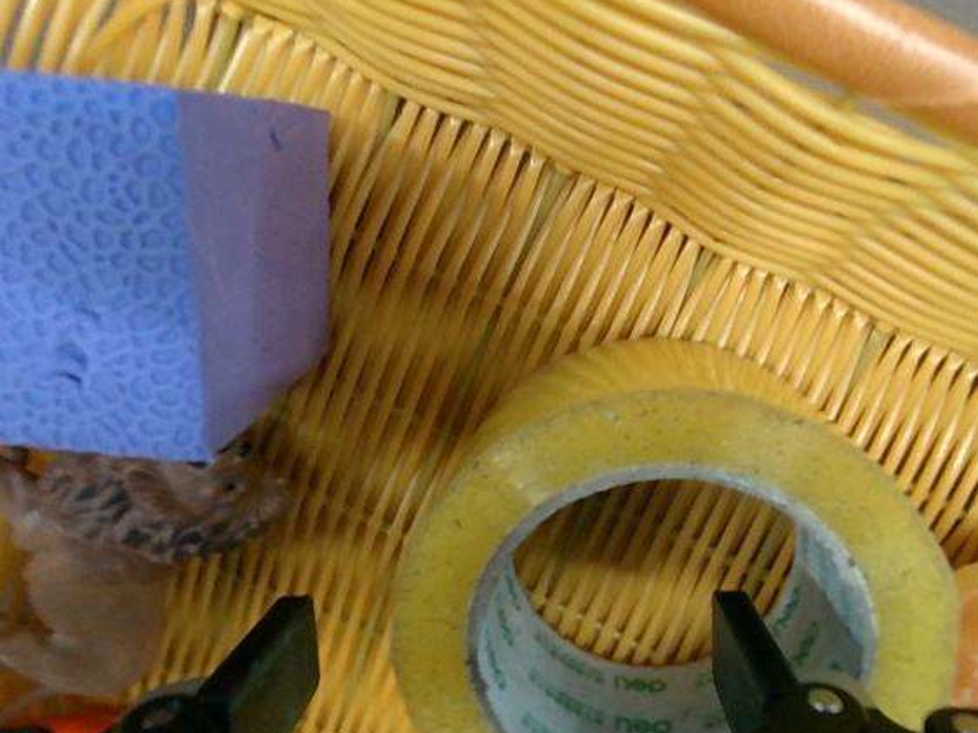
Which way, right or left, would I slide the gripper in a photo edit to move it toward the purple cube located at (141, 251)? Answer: left
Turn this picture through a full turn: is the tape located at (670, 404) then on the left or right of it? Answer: right
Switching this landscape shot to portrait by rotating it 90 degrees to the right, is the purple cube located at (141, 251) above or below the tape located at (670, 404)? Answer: above
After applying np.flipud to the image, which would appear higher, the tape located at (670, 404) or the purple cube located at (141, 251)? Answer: the tape
